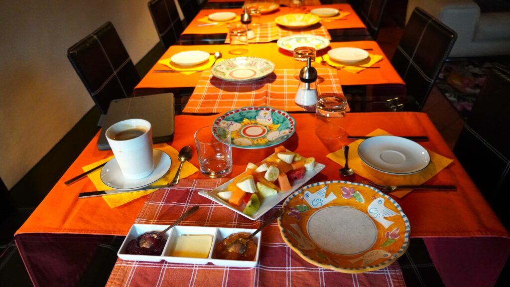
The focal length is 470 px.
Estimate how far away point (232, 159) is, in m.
1.044
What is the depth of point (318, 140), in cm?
110.8
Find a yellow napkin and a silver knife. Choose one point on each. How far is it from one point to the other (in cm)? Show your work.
Yellow napkin: at (388, 178), depth ≈ 97.4 cm
Silver knife: at (120, 190), depth ≈ 95.7 cm
Difference in the image plane ≈ 55.6 cm
Depth difference = 97.4 − 95.7 = 1.7 cm
Total distance = √(difference in the image plane² + depth difference²) = √(55.6² + 1.7²) = 55.6 cm
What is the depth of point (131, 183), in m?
0.976
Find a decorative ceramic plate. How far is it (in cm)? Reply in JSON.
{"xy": [344, 226], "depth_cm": 84.7}
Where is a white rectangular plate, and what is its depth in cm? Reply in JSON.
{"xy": [266, 201], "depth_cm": 90.4}
